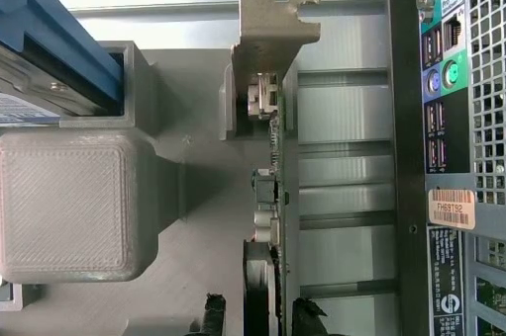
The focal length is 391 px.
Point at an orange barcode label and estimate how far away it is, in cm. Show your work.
Pixel: (451, 208)
Edge pixels: (451, 190), (451, 226)
Apparent span = 226 - 190 = 36 px
Real span ≈ 1.7 cm
Distance from the camera = focal length × real span / apparent span = 391 × 1.7 / 36 = 18.5 cm
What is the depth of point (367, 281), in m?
0.22
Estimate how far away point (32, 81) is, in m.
0.12
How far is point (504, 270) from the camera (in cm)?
17.9
